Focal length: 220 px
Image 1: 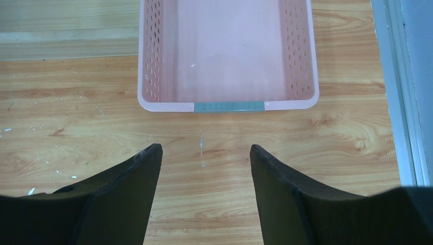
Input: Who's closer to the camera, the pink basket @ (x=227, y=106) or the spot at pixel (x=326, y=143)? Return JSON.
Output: {"answer": "pink basket @ (x=227, y=106)"}
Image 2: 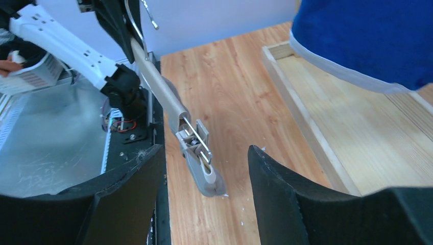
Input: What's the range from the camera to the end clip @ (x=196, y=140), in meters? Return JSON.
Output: {"answer_m": 0.208}
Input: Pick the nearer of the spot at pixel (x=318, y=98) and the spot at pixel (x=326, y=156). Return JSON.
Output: {"answer": "spot at pixel (x=326, y=156)"}
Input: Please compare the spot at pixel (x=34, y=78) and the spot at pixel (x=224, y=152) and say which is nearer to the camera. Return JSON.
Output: {"answer": "spot at pixel (x=224, y=152)"}
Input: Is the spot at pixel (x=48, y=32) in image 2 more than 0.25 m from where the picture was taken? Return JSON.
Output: {"answer": true}
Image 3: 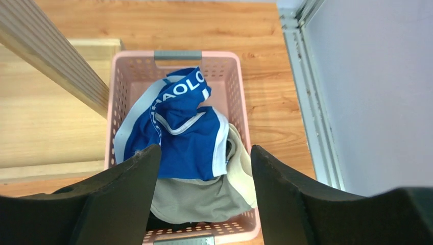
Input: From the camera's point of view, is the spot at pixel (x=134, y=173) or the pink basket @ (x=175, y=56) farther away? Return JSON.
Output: {"answer": "pink basket @ (x=175, y=56)"}
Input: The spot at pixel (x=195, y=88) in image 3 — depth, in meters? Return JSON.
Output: {"answer_m": 0.304}
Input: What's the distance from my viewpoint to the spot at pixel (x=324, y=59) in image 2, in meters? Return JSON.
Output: {"answer_m": 0.213}
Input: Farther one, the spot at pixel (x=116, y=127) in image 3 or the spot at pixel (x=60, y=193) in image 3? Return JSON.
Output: {"answer": "spot at pixel (x=116, y=127) in image 3"}
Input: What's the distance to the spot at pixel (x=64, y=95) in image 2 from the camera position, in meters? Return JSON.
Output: {"answer_m": 0.767}
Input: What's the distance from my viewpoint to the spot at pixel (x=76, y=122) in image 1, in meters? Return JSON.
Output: {"answer_m": 0.327}
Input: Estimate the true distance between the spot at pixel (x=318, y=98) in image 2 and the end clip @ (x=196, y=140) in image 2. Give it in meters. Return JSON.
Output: {"answer_m": 0.445}
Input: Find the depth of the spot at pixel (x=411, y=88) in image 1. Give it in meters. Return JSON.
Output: {"answer_m": 0.369}
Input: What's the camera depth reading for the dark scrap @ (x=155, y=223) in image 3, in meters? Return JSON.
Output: {"answer_m": 0.307}
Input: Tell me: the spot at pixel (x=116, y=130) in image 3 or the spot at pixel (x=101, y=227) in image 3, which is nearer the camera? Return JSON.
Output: {"answer": "spot at pixel (x=101, y=227) in image 3"}
